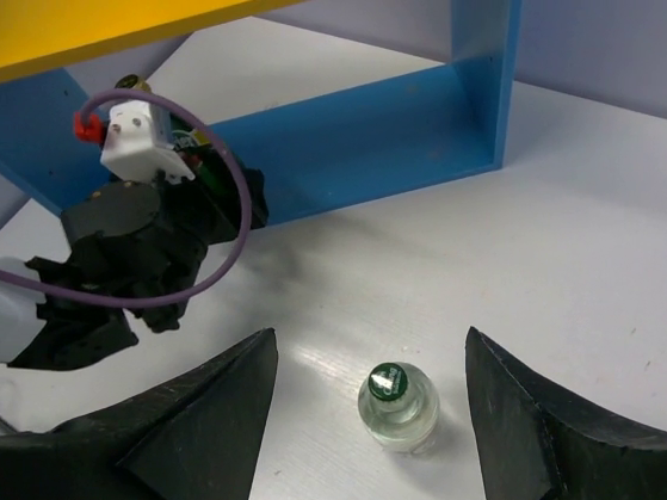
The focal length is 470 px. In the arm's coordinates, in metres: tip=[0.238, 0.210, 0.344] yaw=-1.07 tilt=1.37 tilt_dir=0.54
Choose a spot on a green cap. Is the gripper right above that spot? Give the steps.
Green cap: pixel (388, 381)
Where the gripper would land: (439, 469)
Gap right in the picture ≈ -0.022 m
Gap up in the picture ≈ 0.037 m
Picture right, in the arm's axes = (cos(yaw), sin(yaw)) = (cos(-1.07), sin(-1.07)) = (0.480, -0.877)
Picture up, in the arm's axes = (-sin(yaw), cos(yaw)) = (0.877, 0.480)
Move = gap right × picture right + gap up × picture up = -0.022 × (0.480, -0.877) + 0.037 × (0.877, 0.480) = (0.022, 0.037) m
Goal = tip + move = (0.238, 0.210) + (0.022, 0.037) = (0.260, 0.247) m
Distance to move = √(0.022² + 0.037²) = 0.043 m
Lined up (within 0.02 m)? 0.043 ≥ 0.02, so no
